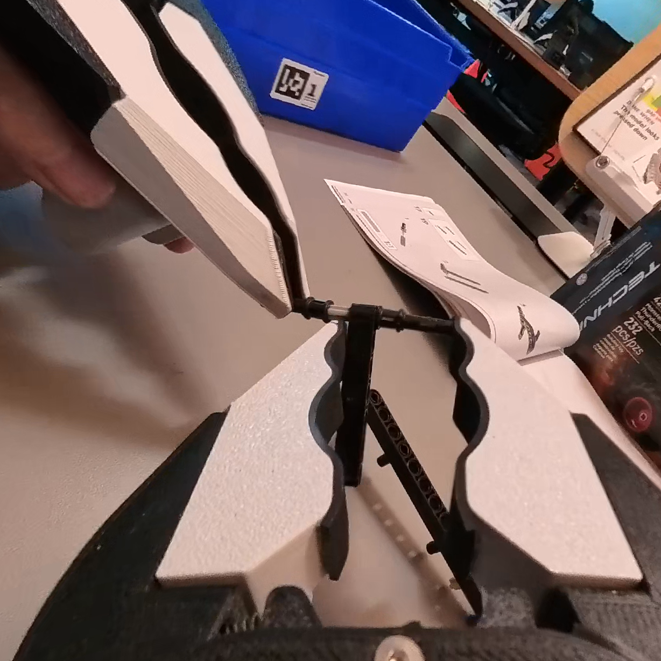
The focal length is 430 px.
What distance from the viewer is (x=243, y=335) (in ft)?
0.691

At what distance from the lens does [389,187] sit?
0.391m

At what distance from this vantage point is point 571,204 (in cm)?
145.7

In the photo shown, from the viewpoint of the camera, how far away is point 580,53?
1.511 m

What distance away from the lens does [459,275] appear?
1.028 ft

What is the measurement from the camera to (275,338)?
21.8 cm

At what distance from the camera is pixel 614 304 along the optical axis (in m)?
0.304

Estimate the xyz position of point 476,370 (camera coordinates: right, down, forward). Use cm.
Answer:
(3.6, 1.0, 10.1)

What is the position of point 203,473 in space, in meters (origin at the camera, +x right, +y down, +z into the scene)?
(-0.022, 0.026, 0.081)

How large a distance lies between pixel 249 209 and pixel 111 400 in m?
0.088

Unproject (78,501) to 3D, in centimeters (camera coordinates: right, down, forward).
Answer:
(-7.5, 5.3, 14.2)

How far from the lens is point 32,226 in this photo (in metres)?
0.205

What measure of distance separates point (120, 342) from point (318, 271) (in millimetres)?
119

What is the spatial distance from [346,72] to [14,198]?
0.836ft

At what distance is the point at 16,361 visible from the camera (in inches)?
6.47
